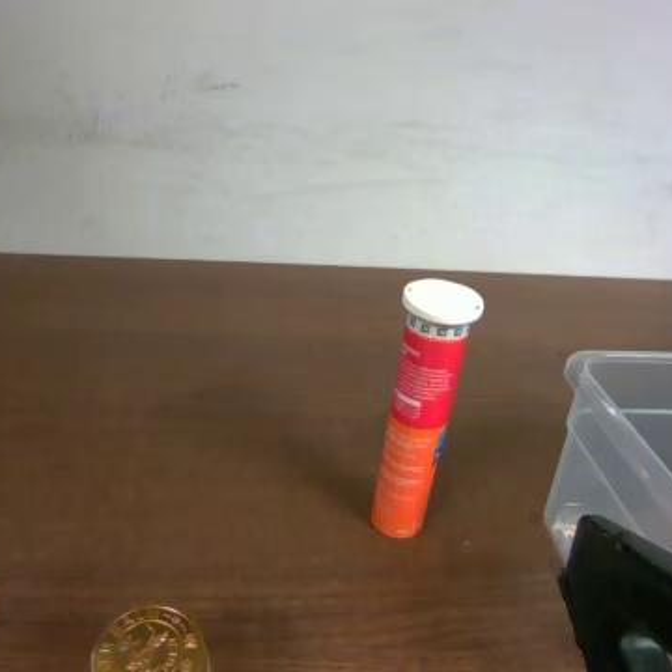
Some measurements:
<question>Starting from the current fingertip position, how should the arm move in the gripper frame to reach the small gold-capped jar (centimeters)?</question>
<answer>5.4 centimeters to the left, 16.1 centimeters down, 10.4 centimeters forward</answer>
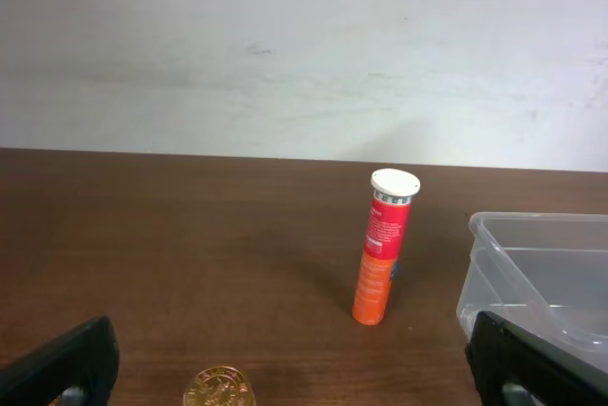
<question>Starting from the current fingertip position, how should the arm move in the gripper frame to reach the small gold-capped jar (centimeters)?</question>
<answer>4.3 centimeters to the left, 11.3 centimeters down, 6.8 centimeters forward</answer>
